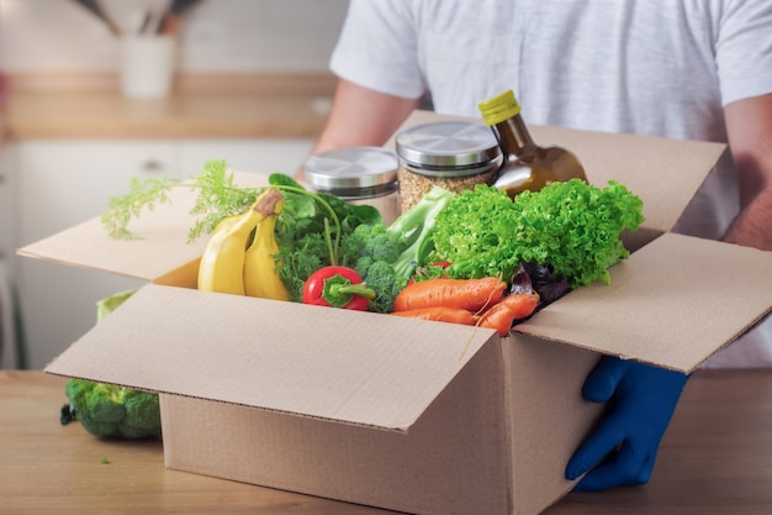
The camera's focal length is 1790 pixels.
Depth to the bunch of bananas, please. Approximately 183 centimetres.
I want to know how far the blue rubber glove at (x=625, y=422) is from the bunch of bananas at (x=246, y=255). Around 42 centimetres, point to point.
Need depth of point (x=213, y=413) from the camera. 180 centimetres or so.
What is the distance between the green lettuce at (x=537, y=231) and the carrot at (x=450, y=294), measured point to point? Around 11 centimetres, point to point.
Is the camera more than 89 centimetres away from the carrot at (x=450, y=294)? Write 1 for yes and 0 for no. 1
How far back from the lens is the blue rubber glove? Maybe 180 centimetres.
